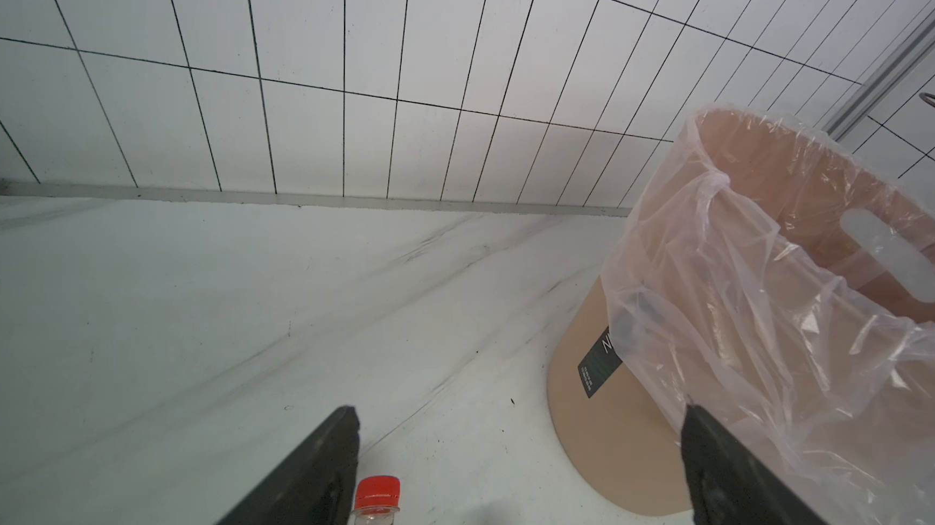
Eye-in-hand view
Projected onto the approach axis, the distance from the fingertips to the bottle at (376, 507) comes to 73 mm.
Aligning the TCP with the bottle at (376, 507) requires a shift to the left.
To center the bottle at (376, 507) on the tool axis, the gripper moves 87 mm to the left and 189 mm down.
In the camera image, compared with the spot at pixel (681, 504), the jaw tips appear higher.
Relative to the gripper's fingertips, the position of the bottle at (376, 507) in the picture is lower.
